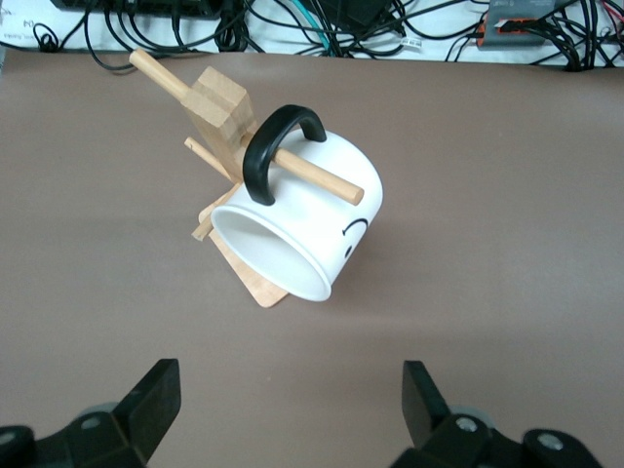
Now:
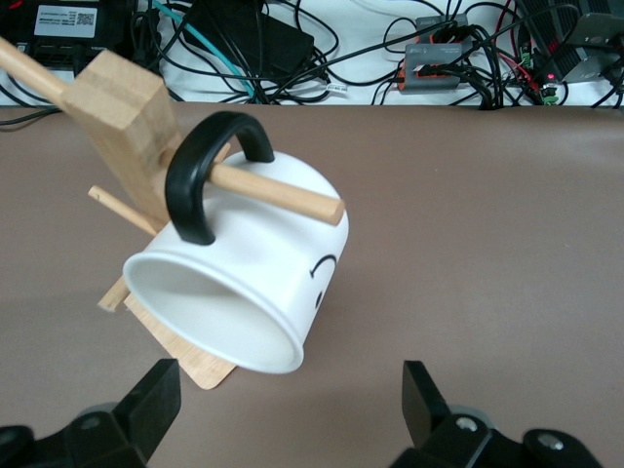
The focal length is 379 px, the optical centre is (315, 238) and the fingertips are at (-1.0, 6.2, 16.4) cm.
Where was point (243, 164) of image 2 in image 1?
[301, 142]
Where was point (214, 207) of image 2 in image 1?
[276, 176]
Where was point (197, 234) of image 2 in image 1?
[262, 197]
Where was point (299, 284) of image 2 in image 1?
[332, 240]
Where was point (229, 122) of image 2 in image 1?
[293, 114]
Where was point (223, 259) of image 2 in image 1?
[279, 217]
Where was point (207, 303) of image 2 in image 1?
[268, 243]
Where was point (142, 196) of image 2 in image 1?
[226, 160]
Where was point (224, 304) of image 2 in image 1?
[280, 246]
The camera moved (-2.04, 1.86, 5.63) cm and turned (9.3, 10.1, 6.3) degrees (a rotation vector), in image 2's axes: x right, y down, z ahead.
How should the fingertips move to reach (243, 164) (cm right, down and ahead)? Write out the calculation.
In image 1: (301, 142)
Lens distortion: small
Without the rotation = (301, 142) rotated by (-9.3, -10.1, -6.3) degrees = (227, 210)
Disparity in y = 210 − 164 = 46 px
Pixels from centre = 210 − 238 = -28 px
Depth = (focal length × move down − pixels from centre × move ahead) ÷ disparity = (379 × 1.86 − (-28) × 5.63) ÷ 46 = (704.94 − (-157.64)) ÷ 46 = 862.58 ÷ 46 = 18.8 cm
Right of the camera = (x − centre x) × depth ÷ focal length = (243 − 315) × 18.8 ÷ 379 = -3.6 cm
Down from the camera = (y − centre y) × depth ÷ focal length = (164 − 238) × 18.8 ÷ 379 = -3.7 cm
Offset = (right, down, depth) − fingertips = (-3.6, -3.7, 18.8) − (-1.0, 6.2, 16.4) = (-2.6, -9.9, 2.4) cm
Would closing now pinch that exact spot? no
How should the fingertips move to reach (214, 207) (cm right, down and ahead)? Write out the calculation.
In image 1: (276, 176)
Lens distortion: small
Without the rotation = (276, 176) rotated by (-9.3, -10.1, -6.3) degrees = (204, 245)
Disparity in y = 245 − 207 = 38 px
Pixels from centre = 245 − 238 = 7 px
Depth = (focal length × move down − pixels from centre × move ahead) ÷ disparity = (379 × 1.86 − 7 × 5.63) ÷ 38 = (704.94 − 39.41) ÷ 38 = 665.53 ÷ 38 = 17.5 cm
Right of the camera = (x − centre x) × depth ÷ focal length = (214 − 315) × 17.5 ÷ 379 = -4.7 cm
Down from the camera = (y − centre y) × depth ÷ focal length = (207 − 238) × 17.5 ÷ 379 = -1.4 cm
Offset = (right, down, depth) − fingertips = (-4.7, -1.4, 17.5) − (-1.0, 6.2, 16.4) = (-3.7, -7.6, 1.1) cm
Would closing now pinch that exact spot? no
